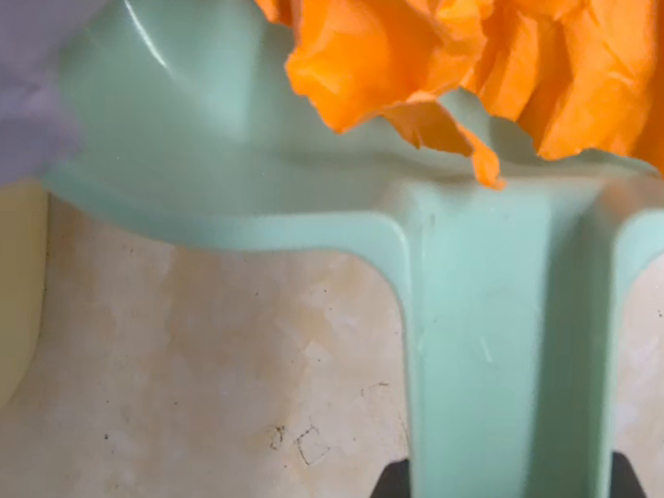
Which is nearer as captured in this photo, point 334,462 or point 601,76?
point 601,76

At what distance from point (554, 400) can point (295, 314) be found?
0.21 metres

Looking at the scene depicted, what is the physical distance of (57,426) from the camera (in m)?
0.32

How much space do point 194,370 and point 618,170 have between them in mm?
247

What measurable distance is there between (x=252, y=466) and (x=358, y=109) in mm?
243

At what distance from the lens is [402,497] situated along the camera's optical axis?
3.52 inches

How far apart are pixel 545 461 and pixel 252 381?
0.741 ft

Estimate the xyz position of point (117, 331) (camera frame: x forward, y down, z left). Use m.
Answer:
(0.308, 0.030, 0.087)

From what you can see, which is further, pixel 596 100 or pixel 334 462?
pixel 334 462

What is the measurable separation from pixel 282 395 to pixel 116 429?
7.4cm

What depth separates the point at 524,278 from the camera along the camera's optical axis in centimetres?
7.8

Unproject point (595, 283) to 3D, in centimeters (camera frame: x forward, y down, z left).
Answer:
(7.2, 0.4, -3.2)

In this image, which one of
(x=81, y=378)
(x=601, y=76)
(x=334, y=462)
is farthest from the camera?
(x=81, y=378)

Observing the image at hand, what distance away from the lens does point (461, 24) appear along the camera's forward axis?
0.247ft

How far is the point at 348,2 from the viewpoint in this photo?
8.0 cm

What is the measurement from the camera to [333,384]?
287 millimetres

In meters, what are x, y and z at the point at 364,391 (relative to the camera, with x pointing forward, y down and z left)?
(0.284, 0.056, -0.017)

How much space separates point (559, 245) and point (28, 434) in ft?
0.99

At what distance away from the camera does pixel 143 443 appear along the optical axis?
1.025 ft

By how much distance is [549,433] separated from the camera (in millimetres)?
78

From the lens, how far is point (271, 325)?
290 mm

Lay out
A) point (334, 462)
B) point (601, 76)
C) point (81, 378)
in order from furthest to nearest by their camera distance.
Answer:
1. point (81, 378)
2. point (334, 462)
3. point (601, 76)
